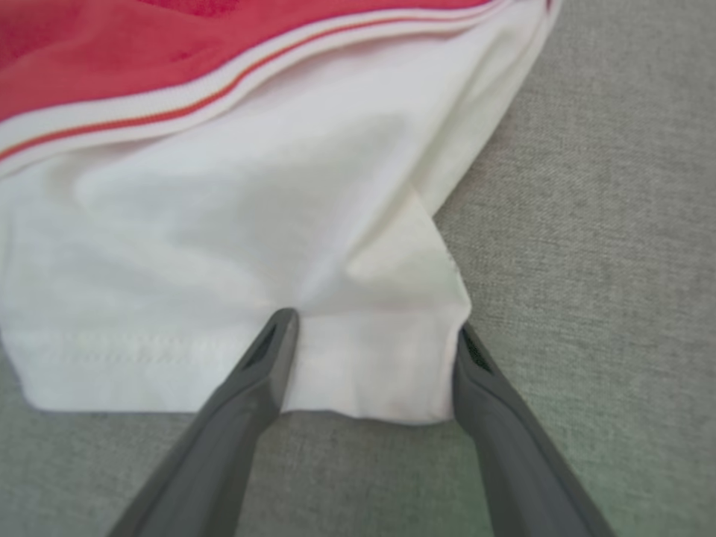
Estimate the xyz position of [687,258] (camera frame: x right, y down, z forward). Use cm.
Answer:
(8.4, -0.3, 8.9)

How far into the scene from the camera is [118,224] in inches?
3.30

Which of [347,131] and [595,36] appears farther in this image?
[595,36]

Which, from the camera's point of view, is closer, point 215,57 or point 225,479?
point 225,479

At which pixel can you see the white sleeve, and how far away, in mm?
[232, 261], 87 mm

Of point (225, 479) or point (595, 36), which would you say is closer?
point (225, 479)

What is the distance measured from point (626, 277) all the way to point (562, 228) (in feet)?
0.06

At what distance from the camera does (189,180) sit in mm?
79

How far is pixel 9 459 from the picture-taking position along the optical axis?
0.09 m

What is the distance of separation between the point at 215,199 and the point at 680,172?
123 mm

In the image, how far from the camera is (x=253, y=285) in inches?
3.51

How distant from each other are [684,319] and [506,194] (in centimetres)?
5.2

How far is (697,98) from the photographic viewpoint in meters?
0.11

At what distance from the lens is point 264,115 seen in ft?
0.27

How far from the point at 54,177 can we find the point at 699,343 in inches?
6.06

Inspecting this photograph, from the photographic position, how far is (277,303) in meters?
0.09

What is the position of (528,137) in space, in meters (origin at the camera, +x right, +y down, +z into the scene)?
(0.049, -0.038, 0.105)

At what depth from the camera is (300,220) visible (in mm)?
82
